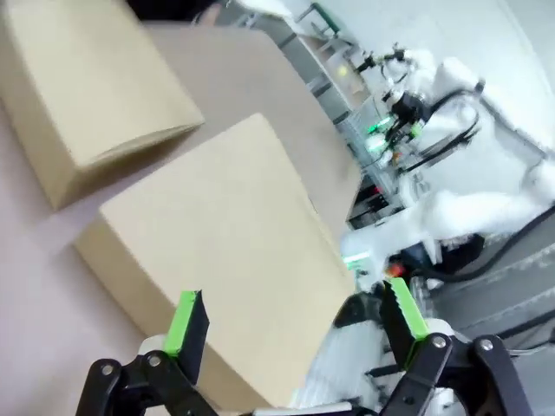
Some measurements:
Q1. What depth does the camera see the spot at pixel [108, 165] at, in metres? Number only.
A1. 0.246

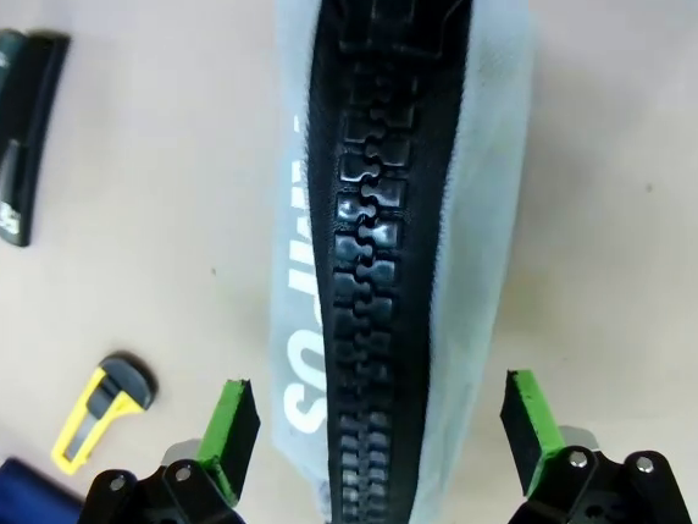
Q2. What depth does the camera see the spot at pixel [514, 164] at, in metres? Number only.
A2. 0.166

